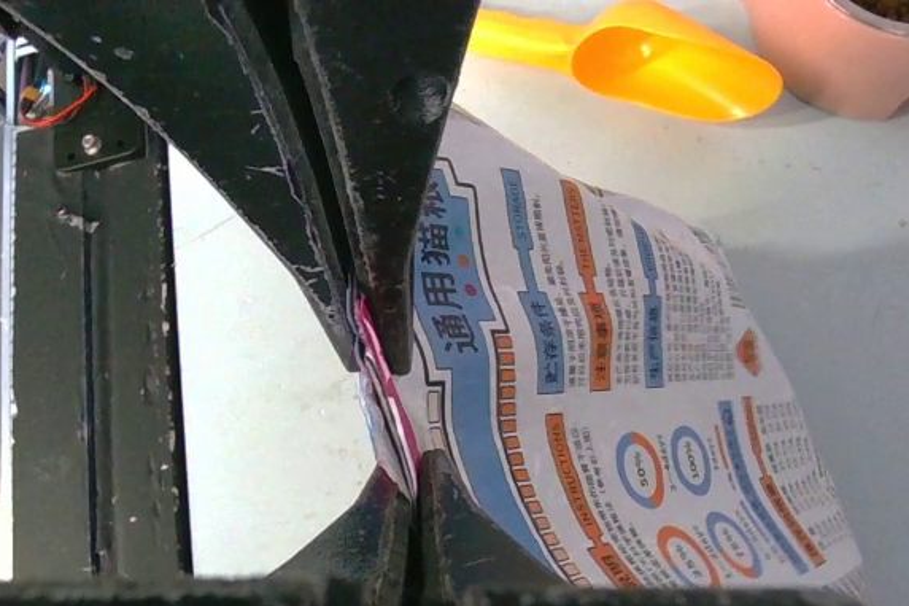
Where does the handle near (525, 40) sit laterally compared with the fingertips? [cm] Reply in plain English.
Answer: Approximately 6.6 centimetres right.
